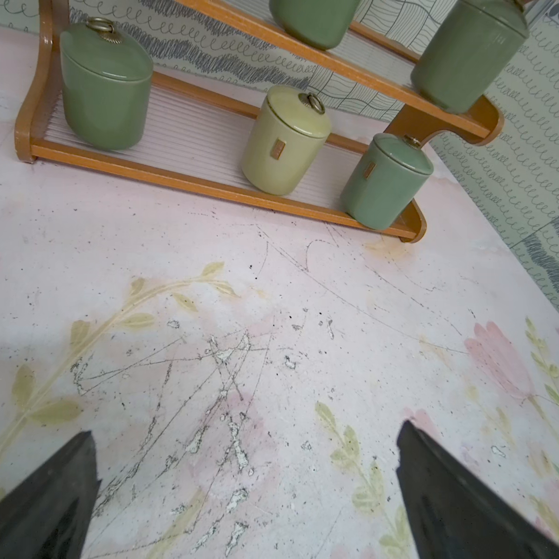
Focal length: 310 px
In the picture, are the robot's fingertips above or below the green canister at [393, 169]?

Below.

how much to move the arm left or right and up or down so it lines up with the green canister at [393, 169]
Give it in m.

Right 0.164 meters, then up 0.024 meters.

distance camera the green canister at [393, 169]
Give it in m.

0.356 meters.

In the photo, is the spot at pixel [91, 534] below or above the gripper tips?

Below.

